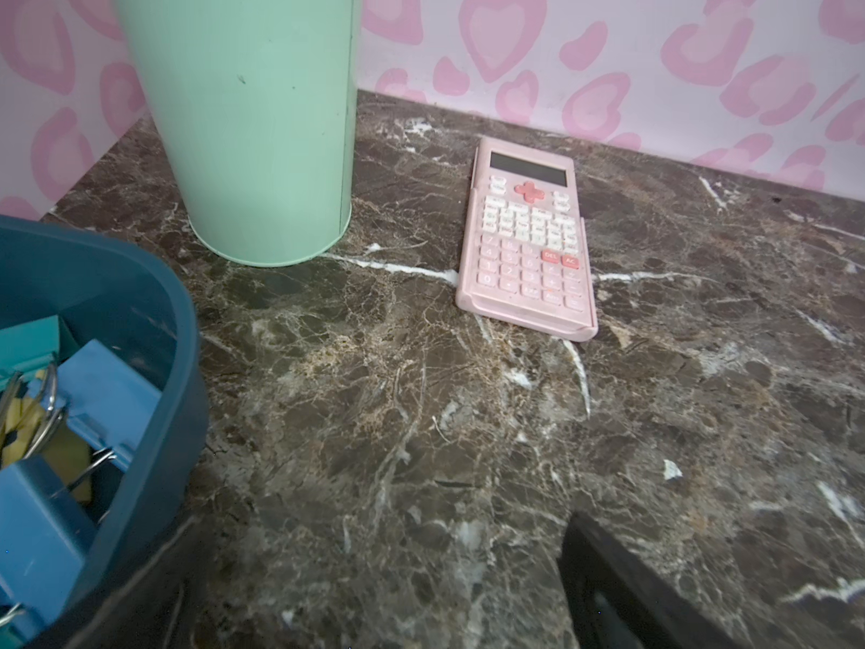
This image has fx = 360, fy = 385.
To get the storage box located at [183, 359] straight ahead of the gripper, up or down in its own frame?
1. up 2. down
1
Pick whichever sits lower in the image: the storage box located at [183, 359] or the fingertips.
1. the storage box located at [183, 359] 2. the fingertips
2
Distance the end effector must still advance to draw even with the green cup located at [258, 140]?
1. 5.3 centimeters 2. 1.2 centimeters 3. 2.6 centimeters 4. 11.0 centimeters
4
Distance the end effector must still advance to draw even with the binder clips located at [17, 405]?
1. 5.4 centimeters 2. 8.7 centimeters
1
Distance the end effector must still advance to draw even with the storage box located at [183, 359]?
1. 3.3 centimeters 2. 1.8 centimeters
1
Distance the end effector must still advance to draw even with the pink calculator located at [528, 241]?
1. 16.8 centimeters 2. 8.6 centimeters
1
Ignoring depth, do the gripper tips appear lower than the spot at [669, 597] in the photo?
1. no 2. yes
1
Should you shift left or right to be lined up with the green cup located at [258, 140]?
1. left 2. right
1
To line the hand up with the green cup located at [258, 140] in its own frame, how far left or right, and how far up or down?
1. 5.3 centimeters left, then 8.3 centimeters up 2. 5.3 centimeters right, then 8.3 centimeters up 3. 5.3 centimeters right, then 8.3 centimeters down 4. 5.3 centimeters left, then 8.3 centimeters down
1
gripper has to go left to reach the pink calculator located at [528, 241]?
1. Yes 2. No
2
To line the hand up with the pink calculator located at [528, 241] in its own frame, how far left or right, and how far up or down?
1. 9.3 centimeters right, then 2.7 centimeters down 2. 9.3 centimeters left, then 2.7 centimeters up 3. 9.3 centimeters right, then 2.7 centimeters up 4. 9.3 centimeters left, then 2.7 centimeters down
3
